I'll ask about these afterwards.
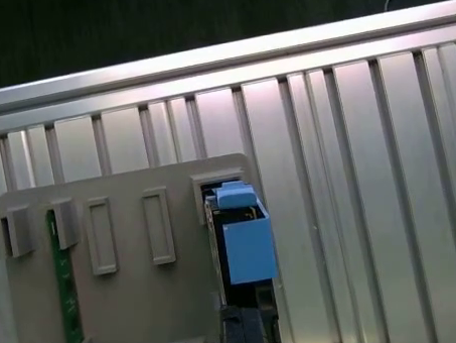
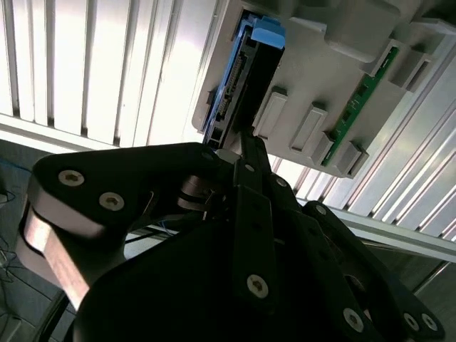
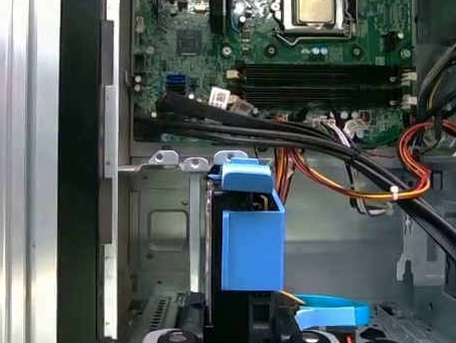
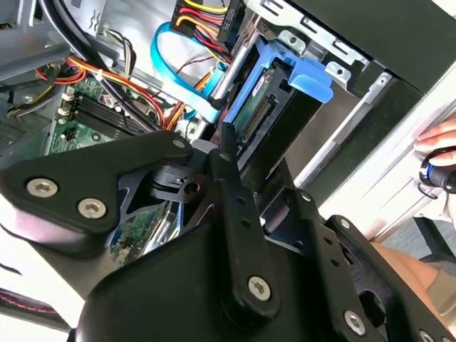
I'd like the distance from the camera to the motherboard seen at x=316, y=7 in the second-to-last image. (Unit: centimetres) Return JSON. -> {"answer_cm": 33.8}
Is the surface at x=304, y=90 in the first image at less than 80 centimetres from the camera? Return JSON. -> {"answer": true}
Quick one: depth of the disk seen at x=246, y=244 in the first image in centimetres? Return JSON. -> {"answer_cm": 17.3}
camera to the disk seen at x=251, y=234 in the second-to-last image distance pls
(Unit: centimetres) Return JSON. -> {"answer_cm": 12.4}
